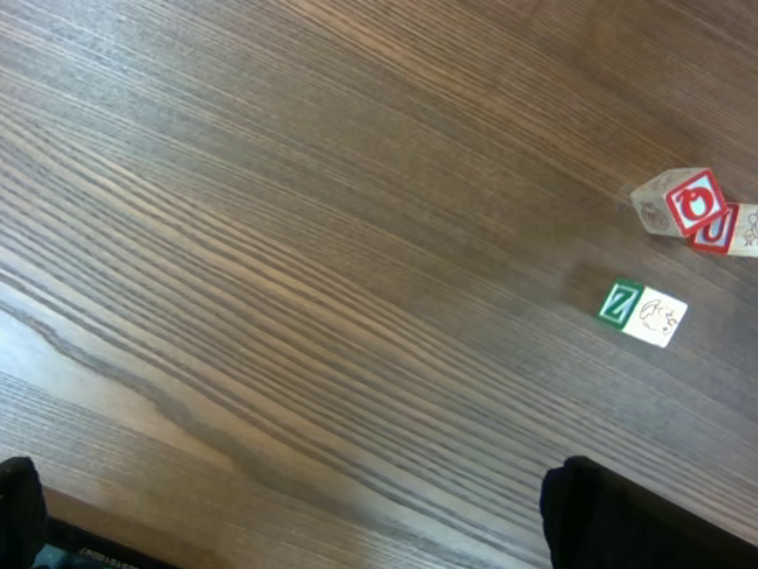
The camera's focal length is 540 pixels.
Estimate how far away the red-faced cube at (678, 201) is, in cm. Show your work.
Physical span ≈ 4.0 cm
Opposite edges: (664, 172), (694, 232)
Apparent span = √((694 − 664)² + (232 − 172)²) = 67 px
Distance = focal length × physical span ÷ apparent span = 540 × 4.0 ÷ 67 = 32.2 cm
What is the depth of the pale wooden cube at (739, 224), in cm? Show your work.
Physical span ≈ 2.9 cm
Opposite edges: (737, 256), (741, 205)
Apparent span = √((741 − 737)² + (256 − 205)²) = 51 px
Distance = focal length × physical span ÷ apparent span = 540 × 2.9 ÷ 51 = 30.7 cm
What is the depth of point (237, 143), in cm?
31.3
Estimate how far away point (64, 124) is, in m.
0.306
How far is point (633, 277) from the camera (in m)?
0.340
